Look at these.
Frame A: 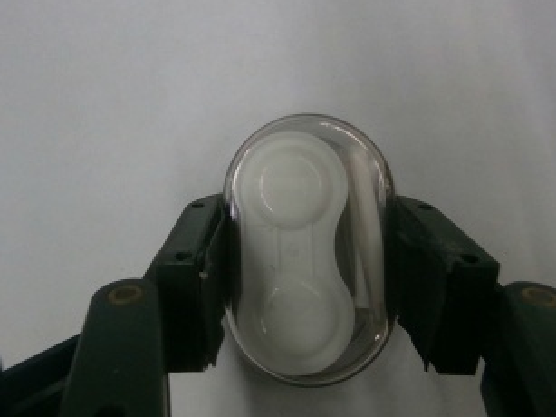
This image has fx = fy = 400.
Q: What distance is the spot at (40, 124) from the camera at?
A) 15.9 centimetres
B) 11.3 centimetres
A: B
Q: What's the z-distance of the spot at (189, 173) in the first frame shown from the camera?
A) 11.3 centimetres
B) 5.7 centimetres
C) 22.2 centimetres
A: A
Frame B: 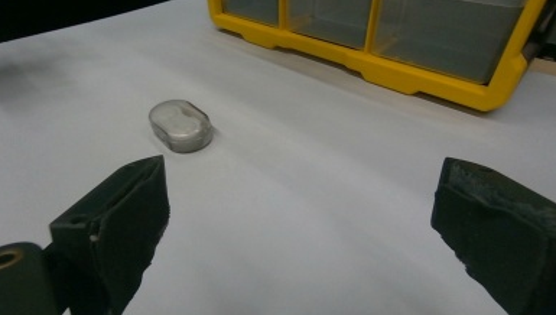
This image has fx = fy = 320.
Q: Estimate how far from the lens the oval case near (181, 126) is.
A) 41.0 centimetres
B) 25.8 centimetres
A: B
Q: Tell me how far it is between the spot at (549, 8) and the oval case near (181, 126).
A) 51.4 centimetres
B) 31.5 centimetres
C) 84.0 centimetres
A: B
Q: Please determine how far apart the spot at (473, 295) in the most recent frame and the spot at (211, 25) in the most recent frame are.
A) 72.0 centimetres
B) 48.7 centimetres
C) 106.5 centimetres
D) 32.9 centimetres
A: B
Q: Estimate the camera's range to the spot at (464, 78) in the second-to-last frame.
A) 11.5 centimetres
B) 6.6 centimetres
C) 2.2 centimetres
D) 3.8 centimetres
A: A
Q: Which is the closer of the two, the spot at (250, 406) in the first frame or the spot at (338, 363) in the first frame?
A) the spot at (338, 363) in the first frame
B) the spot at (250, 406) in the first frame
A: A
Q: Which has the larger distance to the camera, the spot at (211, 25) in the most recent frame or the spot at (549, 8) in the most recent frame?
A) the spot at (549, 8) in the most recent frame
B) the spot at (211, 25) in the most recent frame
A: B
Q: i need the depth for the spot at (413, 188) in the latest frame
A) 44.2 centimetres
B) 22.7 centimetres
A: B
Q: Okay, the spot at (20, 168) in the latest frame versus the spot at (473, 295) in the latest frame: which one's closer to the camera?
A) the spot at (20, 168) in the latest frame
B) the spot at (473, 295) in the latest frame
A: B
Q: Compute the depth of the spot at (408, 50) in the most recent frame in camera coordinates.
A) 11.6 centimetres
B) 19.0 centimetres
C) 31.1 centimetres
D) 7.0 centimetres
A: C
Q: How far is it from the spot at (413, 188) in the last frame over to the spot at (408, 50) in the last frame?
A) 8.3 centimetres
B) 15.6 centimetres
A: B
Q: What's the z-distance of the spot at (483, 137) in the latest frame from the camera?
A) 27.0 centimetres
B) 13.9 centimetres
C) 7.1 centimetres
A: A
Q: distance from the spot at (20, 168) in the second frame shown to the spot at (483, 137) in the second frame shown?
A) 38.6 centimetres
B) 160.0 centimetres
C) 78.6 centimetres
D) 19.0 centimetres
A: A
